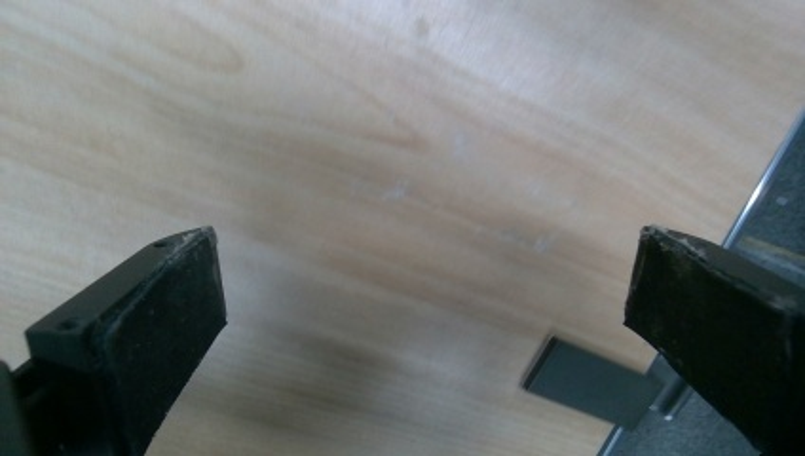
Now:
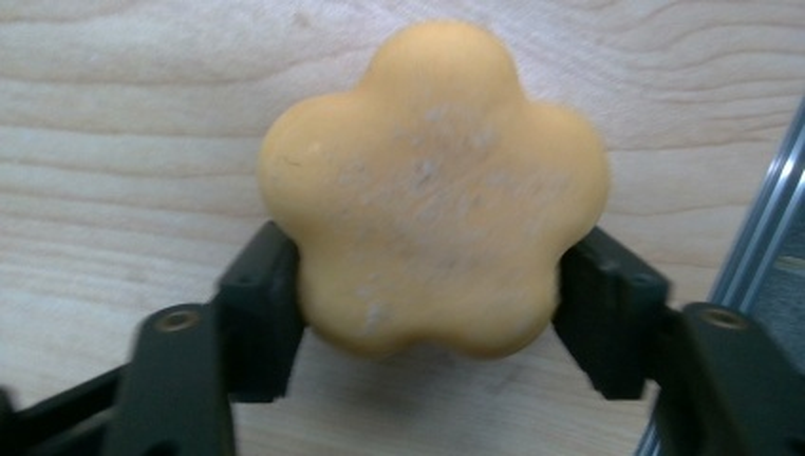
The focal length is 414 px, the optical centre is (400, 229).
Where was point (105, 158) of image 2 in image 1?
out of view
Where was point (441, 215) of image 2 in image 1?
out of view
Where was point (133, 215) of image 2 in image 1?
out of view
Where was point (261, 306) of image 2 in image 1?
on the gripper
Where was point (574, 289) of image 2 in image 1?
on the gripper
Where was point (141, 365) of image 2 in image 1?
on the gripper
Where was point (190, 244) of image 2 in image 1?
out of view
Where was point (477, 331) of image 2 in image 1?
out of view
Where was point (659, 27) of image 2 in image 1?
out of view
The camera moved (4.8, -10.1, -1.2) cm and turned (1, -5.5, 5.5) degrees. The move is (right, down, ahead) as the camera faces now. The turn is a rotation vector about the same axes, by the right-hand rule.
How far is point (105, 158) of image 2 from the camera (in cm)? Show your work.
In image 1: out of view, so can't triangulate
Estimated depth ~ 9.8 cm
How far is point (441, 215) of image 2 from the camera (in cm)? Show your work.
In image 1: out of view, so can't triangulate
Estimated depth ~ 6.9 cm
